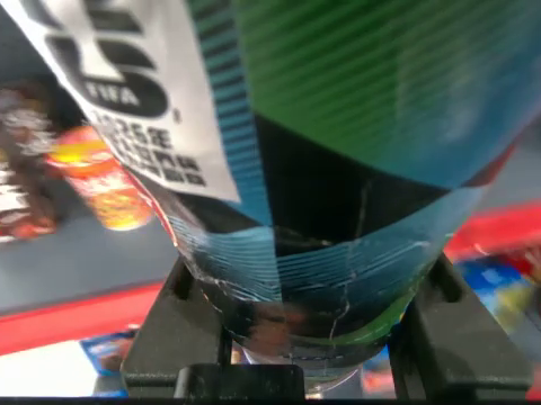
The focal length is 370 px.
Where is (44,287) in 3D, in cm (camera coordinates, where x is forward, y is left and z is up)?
(36.1, 21.8, -8.2)

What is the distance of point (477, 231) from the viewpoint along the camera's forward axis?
36.6 cm

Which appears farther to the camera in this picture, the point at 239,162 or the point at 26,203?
the point at 26,203

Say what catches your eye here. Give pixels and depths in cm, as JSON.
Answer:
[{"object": "chip can", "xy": [353, 169], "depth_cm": 4.1}]

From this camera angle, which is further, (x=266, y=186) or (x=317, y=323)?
(x=317, y=323)

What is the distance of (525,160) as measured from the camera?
42.1 cm

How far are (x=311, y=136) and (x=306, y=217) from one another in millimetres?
12

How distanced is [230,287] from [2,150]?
390 mm

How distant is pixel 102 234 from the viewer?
0.409 metres

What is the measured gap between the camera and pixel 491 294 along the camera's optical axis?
610mm

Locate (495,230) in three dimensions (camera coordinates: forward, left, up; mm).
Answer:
(367, -226, -27)

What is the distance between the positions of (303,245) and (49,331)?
38.3 cm

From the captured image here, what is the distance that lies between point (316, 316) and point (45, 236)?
43.6cm

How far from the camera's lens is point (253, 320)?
0.073m

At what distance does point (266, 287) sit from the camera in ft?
0.201

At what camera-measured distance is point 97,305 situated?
0.347m

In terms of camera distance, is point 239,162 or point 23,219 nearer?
point 239,162

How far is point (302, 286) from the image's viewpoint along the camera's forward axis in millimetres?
60
